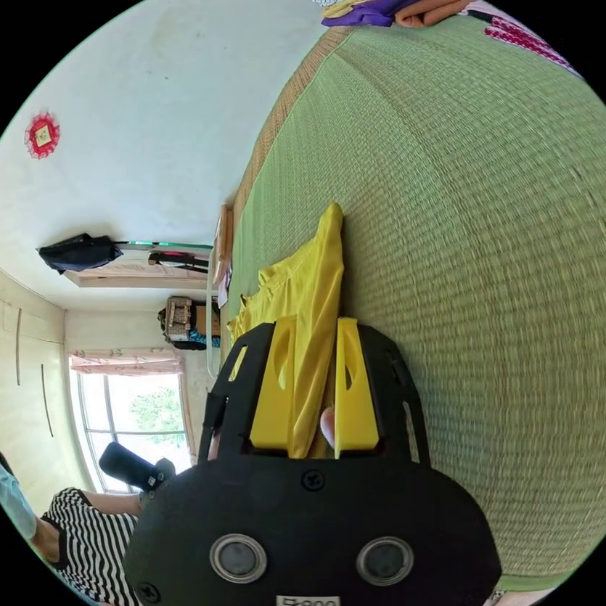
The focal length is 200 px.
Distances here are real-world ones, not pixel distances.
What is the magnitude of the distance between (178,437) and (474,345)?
4289 millimetres

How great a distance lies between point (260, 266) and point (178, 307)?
2.55 metres

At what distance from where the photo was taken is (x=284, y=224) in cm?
40.4

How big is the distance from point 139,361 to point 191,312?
135.7cm

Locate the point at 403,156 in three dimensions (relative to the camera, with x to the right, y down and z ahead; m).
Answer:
(0.088, -0.136, 0.147)

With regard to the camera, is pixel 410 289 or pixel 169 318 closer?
pixel 410 289

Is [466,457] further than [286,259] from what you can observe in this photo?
No

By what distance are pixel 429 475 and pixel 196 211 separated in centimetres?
149.1

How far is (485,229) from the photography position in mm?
91

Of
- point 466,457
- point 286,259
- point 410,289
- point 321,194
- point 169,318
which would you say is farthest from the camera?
point 169,318

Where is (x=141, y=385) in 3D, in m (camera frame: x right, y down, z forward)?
(-2.799, 1.313, 2.702)

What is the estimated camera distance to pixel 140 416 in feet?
8.40

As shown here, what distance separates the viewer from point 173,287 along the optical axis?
2.31 meters

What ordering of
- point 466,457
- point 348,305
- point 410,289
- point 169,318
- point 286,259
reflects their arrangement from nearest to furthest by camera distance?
point 466,457, point 410,289, point 348,305, point 286,259, point 169,318

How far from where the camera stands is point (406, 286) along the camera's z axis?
145mm

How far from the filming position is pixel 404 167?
147mm

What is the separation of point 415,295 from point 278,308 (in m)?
0.26

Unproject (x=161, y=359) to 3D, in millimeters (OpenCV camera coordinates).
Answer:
(-2351, 868, 2836)

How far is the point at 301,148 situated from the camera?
0.36 metres

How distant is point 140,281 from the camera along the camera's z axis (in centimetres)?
211.3

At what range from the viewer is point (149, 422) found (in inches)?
103.08

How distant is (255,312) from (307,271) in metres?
0.31
